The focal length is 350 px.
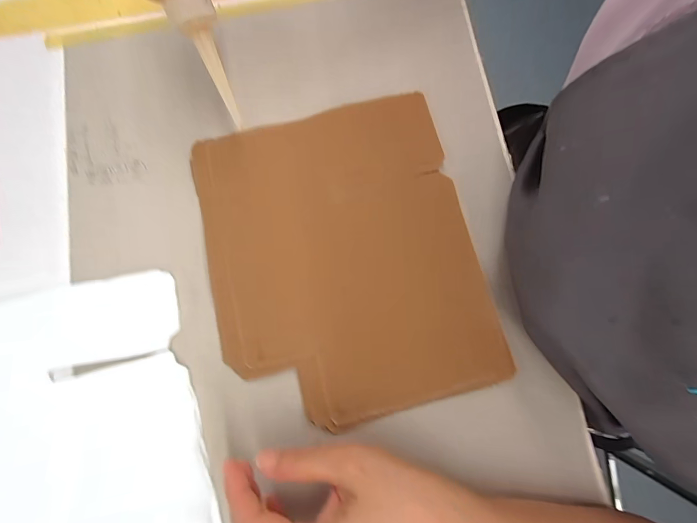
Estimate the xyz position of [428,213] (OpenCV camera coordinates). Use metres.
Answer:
(0.064, -0.038, 0.281)

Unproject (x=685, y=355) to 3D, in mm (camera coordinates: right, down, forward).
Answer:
(160, 45, 167)

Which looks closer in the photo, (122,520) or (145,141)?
(122,520)

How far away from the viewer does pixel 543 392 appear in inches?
10.04

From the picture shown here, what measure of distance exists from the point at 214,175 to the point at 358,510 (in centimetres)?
25.8

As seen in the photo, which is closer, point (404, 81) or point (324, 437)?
point (324, 437)

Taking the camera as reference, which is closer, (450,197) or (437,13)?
(450,197)

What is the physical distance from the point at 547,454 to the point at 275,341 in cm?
21.1

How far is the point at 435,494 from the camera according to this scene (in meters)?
0.199

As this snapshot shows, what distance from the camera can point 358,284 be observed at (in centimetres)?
27.6

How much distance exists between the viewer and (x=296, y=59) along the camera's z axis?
31.2 centimetres

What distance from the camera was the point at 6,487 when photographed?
0.807 ft

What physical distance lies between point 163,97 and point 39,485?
306 millimetres

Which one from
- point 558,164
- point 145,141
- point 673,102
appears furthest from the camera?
point 145,141

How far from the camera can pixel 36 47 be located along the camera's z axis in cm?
32.0

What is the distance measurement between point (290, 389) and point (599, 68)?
277 millimetres

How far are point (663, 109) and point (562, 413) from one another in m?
0.200

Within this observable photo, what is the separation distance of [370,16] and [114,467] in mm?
422

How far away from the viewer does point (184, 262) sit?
277 millimetres

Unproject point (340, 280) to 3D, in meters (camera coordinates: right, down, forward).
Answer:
(-0.007, 0.015, 0.277)

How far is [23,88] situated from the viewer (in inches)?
12.36

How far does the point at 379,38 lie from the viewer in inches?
12.50

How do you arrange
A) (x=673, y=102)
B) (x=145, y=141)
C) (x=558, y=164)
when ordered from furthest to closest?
(x=145, y=141)
(x=558, y=164)
(x=673, y=102)
